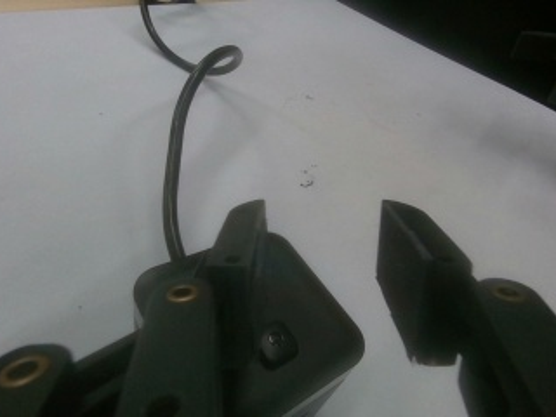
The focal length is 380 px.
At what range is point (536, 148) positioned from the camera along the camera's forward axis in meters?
0.41

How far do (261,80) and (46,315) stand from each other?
0.27 metres

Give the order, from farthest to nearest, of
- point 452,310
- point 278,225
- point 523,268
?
point 523,268 > point 278,225 > point 452,310

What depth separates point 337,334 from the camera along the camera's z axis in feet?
0.39

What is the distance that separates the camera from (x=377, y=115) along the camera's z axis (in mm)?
367

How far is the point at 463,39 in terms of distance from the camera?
0.67 metres

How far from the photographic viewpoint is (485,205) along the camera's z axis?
302 millimetres

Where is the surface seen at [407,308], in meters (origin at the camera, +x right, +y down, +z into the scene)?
(0.028, 0.022, 0.082)

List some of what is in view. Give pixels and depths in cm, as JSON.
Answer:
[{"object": "black power adapter", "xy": [301, 330], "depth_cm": 11.6}]

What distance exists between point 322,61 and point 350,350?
0.38m

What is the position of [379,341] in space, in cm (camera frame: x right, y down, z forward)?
(5.2, 6.8, 19.1)

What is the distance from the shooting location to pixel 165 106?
29.0 cm

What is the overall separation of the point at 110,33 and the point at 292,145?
0.687 feet

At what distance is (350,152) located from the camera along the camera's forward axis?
0.31 m

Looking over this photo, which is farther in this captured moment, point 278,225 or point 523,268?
point 523,268

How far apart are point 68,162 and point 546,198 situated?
1.266 feet

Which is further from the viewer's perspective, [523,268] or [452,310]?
[523,268]

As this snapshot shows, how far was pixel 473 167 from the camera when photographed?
1.123 ft
